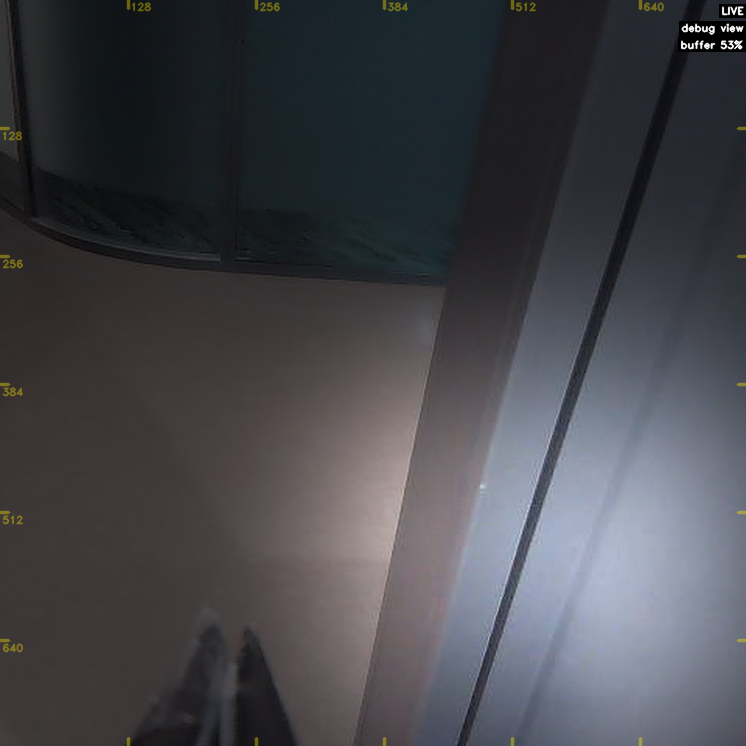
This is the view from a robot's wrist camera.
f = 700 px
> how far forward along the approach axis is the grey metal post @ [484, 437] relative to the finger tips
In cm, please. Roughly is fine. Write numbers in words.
Seventeen centimetres
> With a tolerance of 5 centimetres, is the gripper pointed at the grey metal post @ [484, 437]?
No
